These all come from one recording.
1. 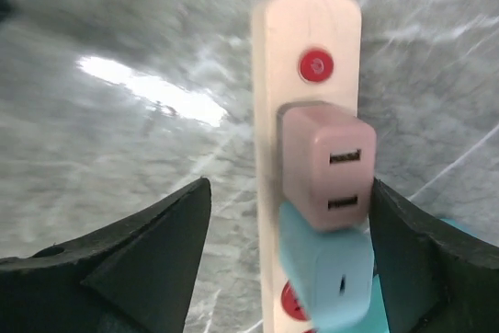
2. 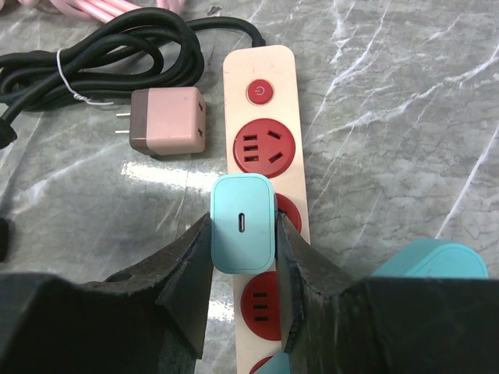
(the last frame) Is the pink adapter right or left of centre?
left
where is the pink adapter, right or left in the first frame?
right
